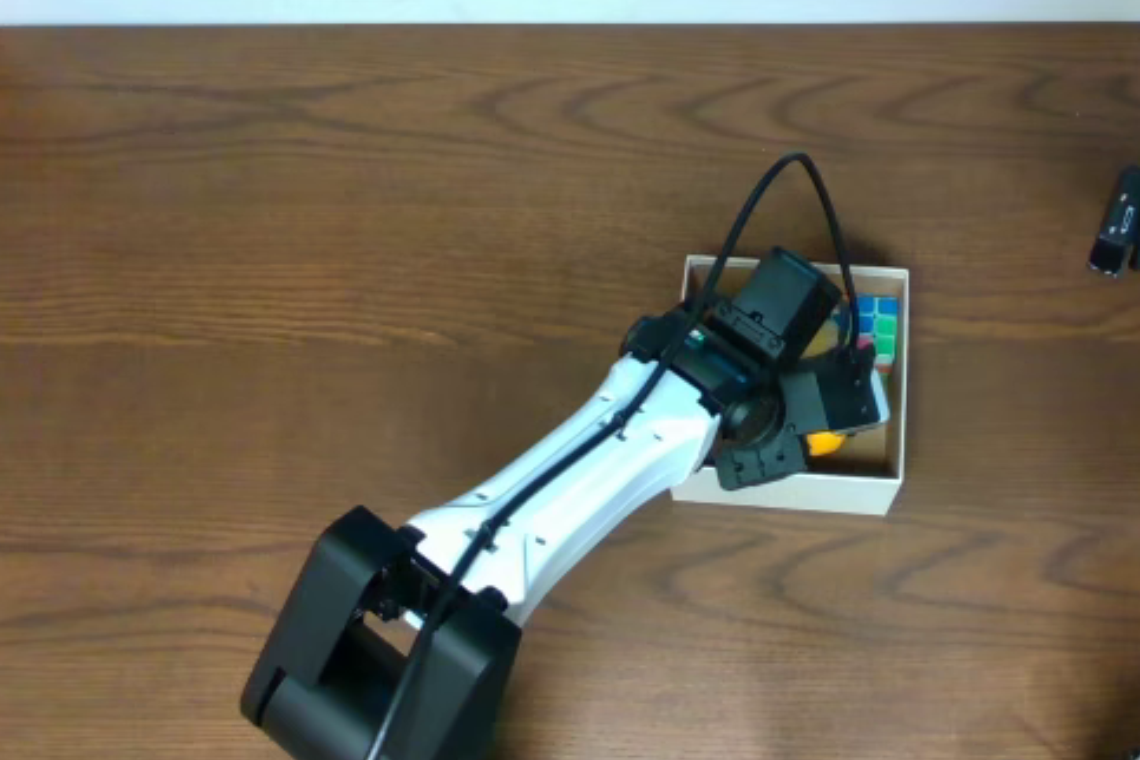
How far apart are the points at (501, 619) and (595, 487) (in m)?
0.090
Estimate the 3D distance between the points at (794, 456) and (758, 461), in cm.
2.6
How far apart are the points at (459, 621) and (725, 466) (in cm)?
35.6
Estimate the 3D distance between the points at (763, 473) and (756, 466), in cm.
0.7
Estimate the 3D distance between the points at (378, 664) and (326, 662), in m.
0.029
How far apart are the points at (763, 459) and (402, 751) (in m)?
0.372
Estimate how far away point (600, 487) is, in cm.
50.6
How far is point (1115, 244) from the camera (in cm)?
68.3
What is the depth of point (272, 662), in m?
0.458
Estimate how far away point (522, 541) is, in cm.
47.0
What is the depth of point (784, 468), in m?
0.755
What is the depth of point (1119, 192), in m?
0.679
